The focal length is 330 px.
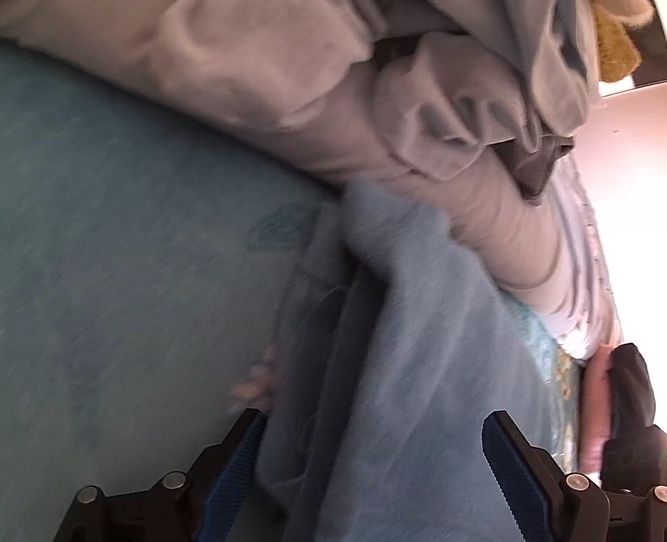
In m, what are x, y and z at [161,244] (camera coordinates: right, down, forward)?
(-0.059, -0.010, 0.104)

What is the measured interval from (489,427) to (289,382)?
0.248ft

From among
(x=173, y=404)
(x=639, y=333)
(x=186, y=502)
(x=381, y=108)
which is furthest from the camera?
(x=639, y=333)

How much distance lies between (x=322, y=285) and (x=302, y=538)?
10.1 cm

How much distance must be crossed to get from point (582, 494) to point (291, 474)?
0.305 ft

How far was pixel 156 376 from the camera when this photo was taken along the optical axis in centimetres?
9.3

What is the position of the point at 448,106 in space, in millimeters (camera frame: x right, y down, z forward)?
(53, -81, 141)

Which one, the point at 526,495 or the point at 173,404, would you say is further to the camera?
the point at 173,404

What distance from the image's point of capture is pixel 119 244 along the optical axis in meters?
0.094

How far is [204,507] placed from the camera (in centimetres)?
6.0

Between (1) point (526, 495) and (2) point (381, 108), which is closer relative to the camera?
(1) point (526, 495)

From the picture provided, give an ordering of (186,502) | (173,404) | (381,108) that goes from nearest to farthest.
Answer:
1. (186,502)
2. (173,404)
3. (381,108)

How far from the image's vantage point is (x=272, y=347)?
12.4 centimetres

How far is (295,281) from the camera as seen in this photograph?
5.51 inches

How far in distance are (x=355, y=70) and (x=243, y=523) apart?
20.3cm

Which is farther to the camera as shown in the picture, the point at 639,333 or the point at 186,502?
the point at 639,333

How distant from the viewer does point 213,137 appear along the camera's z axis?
0.422 feet

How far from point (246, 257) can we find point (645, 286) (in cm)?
217.4

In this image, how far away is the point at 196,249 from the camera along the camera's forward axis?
4.43 inches

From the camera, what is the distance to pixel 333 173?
0.160 metres

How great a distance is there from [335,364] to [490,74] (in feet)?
0.471

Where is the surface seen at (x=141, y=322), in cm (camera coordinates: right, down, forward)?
(-6.2, 1.5, 9.4)

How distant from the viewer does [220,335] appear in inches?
4.37
